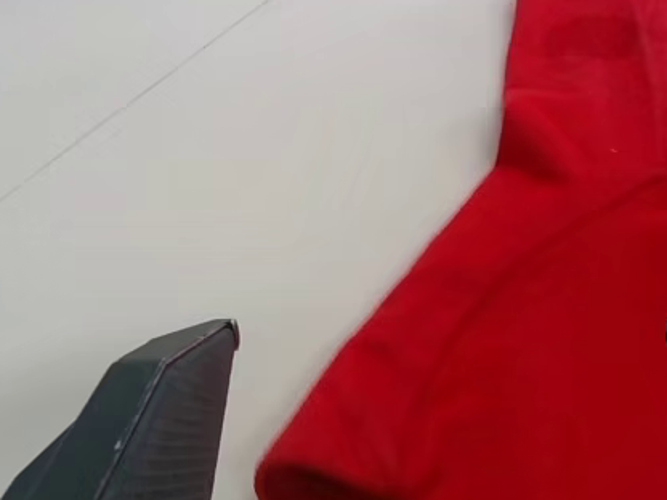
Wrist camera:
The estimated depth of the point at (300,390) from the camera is 6.2 inches.
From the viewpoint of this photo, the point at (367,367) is 6.4 inches away.
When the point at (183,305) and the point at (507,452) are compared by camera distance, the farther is the point at (183,305).
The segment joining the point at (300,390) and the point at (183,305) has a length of 2.0 inches.
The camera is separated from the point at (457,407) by 6.1 inches.
